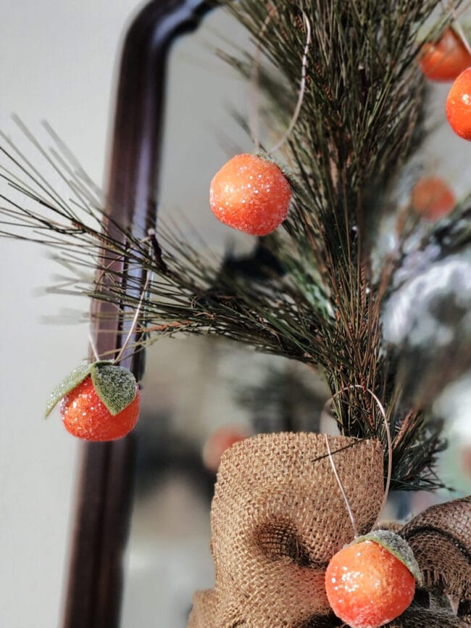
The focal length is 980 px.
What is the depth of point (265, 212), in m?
0.435
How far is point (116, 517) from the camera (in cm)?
59.8
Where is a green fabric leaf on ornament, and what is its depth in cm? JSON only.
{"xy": [396, 550], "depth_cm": 40.3}
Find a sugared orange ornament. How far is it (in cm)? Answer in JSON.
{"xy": [98, 402], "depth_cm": 45.1}
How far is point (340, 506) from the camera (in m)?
0.448
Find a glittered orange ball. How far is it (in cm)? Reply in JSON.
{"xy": [250, 195], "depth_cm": 43.2}
